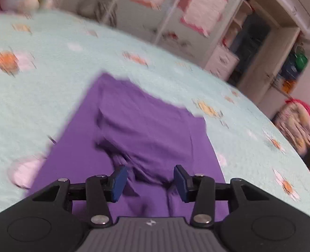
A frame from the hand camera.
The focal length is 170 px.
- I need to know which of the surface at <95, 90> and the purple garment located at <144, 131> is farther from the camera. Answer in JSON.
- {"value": "surface at <95, 90>"}
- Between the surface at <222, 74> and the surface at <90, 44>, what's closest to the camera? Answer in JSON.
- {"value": "surface at <90, 44>"}
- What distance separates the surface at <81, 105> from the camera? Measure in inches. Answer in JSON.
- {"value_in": 10.0}
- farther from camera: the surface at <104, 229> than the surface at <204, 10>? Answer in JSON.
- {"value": false}
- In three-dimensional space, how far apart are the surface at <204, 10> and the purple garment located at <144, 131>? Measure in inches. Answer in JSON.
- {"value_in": 85.5}
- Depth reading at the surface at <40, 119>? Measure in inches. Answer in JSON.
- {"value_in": 7.6}
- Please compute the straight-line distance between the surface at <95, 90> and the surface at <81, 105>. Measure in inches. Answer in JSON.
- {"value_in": 2.5}
